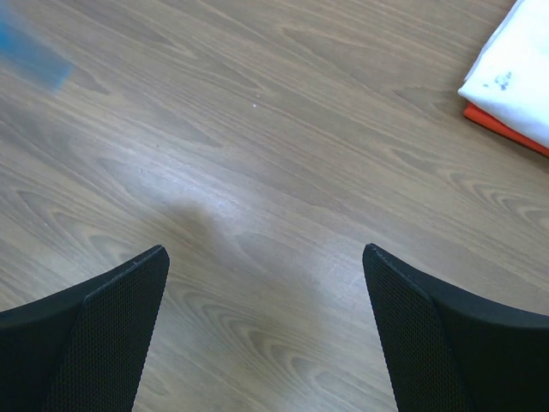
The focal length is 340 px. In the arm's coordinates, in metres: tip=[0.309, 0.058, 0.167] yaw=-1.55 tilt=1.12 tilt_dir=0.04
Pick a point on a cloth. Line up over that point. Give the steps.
Cloth: at (506, 85)
Where the gripper would land: (276, 273)
Offset right in the image ~ 0.195 m
Offset up in the image ~ 0.147 m
Image right, in the arm's axes = (cos(yaw), sin(yaw)) = (cos(-1.55), sin(-1.55)) = (0.021, -1.000)
Image up, in the arm's axes = (-sin(yaw), cos(yaw)) = (1.000, 0.021)
Move = offset right * image right + offset up * image up = 0.195 * (0.021, -1.000) + 0.147 * (1.000, 0.021) = (0.151, -0.192) m
Goal = tip + move = (0.309, 0.058) + (0.151, -0.192) = (0.460, -0.134) m
Length of the move = sqrt(0.151**2 + (-0.192)**2) = 0.244 m
Lined up to begin with (within 0.02 m)? 0.244 >= 0.02, so no
